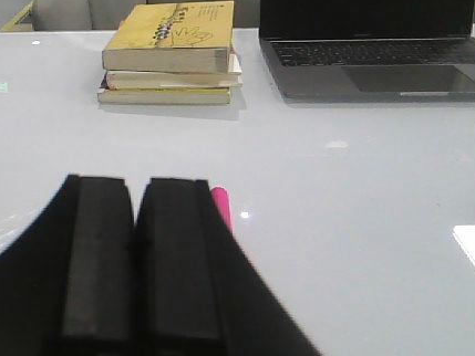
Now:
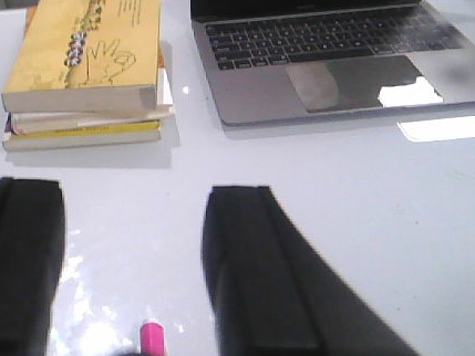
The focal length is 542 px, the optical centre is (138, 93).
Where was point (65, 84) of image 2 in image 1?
[154, 46]
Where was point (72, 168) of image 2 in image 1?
[153, 116]
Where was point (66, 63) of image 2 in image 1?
[155, 37]
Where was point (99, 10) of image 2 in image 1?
[182, 13]
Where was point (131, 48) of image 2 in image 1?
[208, 30]
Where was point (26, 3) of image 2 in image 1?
hidden
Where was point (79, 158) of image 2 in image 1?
[159, 110]
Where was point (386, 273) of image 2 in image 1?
[427, 186]
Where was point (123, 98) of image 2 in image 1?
[201, 61]
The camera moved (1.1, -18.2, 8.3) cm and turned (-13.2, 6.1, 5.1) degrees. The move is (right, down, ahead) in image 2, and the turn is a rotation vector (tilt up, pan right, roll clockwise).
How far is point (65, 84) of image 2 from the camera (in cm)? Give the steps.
Match in image 1: (154, 46)
Lens distortion: small
Without the rotation = (154, 46) rotated by (13.2, -6.1, -5.1) degrees = (85, -84)
Shift in y = -84 - 84 = -168 px
Pixels from centre = -84 - 93 = -177 px
Depth = (focal length * move down - pixels from centre * move ahead) / shift = (542 * (-18.2) - (-177) * 8.3) / (-168) = (-9864.4 - (-1469.1)) / (-168) = -8395.3 / (-168) = 50.0 cm
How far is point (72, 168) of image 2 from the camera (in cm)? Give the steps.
Match in image 1: (153, 116)
Lens distortion: small
Without the rotation = (153, 116) rotated by (13.2, -6.1, -5.1) degrees = (91, -9)
Shift in y = -9 - 168 = -177 px
Pixels from centre = -9 - 93 = -102 px
Depth = (focal length * move down - pixels from centre * move ahead) / shift = (542 * (-18.2) - (-102) * 8.3) / (-177) = (-9864.4 - (-846.6)) / (-177) = -9017.8 / (-177) = 50.9 cm
